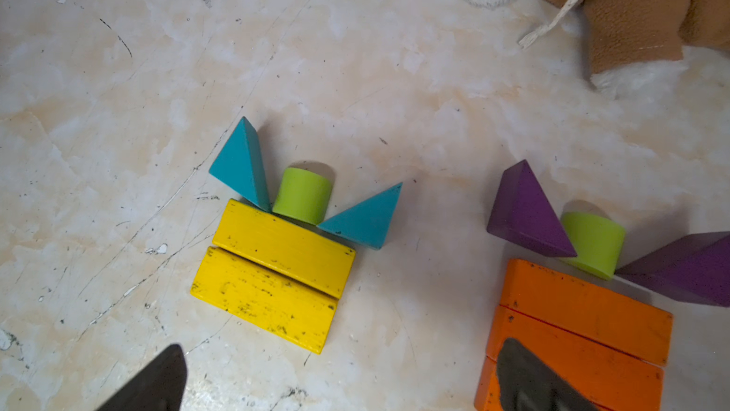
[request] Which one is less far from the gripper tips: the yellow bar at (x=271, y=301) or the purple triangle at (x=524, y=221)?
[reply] yellow bar
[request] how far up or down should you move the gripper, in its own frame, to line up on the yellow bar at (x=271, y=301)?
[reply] 2.2 inches down
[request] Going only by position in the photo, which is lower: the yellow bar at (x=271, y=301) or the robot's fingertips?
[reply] the robot's fingertips
